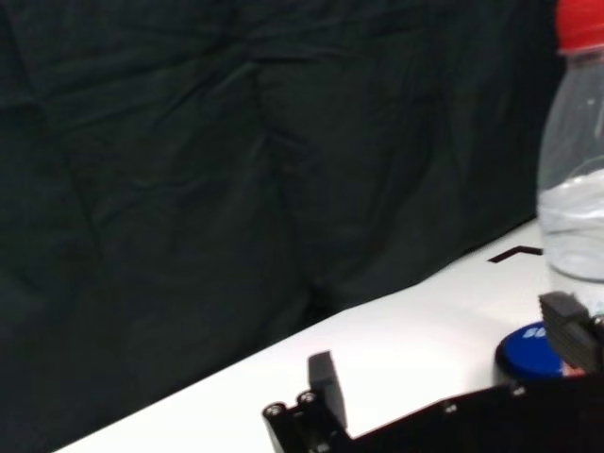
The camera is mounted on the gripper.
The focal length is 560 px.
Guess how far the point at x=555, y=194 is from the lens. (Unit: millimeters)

About 222 millimeters.

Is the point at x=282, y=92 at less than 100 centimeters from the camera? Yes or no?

yes

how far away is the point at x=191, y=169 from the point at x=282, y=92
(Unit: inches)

roughly 4.2 inches

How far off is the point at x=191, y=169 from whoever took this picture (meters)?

Maybe 0.466 meters.

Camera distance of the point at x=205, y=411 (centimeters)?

The point at x=205, y=411 sits about 46.2 centimeters away.

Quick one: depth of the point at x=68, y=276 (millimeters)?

The camera is 435 millimeters from the point at x=68, y=276.

